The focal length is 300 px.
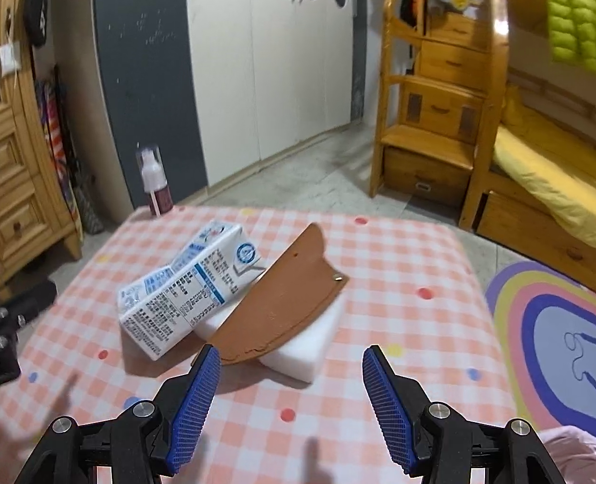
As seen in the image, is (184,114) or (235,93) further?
(235,93)

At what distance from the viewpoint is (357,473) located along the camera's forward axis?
0.131 meters

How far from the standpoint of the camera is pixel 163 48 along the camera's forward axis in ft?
2.720

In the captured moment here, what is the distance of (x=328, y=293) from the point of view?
20.1cm

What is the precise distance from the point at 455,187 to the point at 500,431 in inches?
51.95

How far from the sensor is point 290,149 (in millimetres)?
1771

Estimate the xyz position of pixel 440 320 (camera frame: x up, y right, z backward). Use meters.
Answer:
(-0.064, 0.123, -0.227)

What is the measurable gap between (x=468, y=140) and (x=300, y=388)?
1468mm

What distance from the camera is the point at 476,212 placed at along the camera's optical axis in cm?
107.1

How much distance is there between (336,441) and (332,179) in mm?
1434

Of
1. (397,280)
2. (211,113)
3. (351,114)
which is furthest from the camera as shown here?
(351,114)

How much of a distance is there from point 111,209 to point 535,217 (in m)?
1.759

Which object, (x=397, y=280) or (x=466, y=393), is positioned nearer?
(x=466, y=393)

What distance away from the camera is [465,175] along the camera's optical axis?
1101 mm

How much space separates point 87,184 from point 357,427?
1391 mm

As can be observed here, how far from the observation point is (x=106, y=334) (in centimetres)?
21.2

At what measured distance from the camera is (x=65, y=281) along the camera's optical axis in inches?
35.07

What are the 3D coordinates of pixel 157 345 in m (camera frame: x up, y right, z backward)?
(-0.067, -0.094, -0.173)

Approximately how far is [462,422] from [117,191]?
123.1 centimetres

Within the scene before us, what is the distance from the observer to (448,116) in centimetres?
122.6

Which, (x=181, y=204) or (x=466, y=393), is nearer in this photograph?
(x=466, y=393)

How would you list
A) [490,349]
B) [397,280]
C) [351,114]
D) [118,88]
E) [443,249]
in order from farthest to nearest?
[351,114] > [118,88] > [443,249] > [397,280] > [490,349]

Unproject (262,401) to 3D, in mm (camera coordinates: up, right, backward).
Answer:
(-104, -23, -173)
